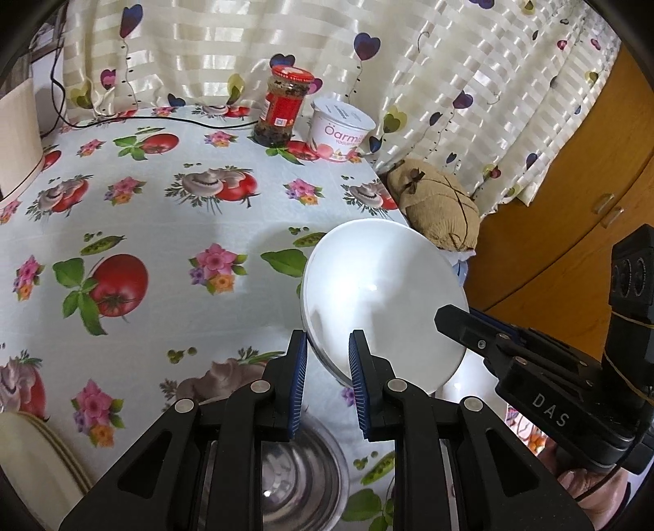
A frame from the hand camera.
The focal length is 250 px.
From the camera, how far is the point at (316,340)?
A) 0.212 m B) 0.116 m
B
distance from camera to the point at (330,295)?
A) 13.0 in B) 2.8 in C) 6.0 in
C
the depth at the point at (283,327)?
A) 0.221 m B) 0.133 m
A
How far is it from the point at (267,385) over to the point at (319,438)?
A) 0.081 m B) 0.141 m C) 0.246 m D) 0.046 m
B
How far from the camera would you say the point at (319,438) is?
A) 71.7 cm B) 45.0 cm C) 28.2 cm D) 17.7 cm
D
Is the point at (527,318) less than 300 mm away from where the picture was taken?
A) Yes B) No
B
